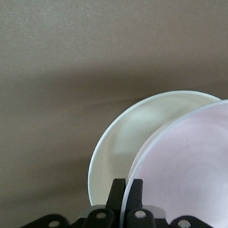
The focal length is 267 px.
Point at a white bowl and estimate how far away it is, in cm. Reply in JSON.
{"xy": [127, 136], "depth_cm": 19.9}
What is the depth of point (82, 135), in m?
0.207
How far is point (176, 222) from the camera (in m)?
0.111
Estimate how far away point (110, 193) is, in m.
0.141
